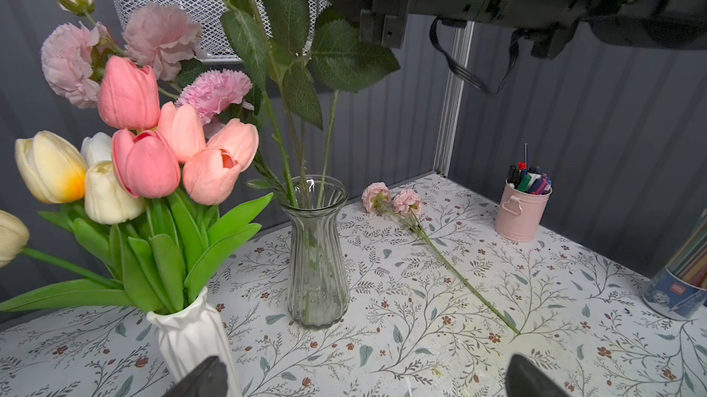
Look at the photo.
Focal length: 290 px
After a horizontal flip (left swapped with right), which half of the image would the white vase be in, left or right?
right
For the white vase to come early in a sideways sweep across the picture, which side should the sweep start on, right or left?
left
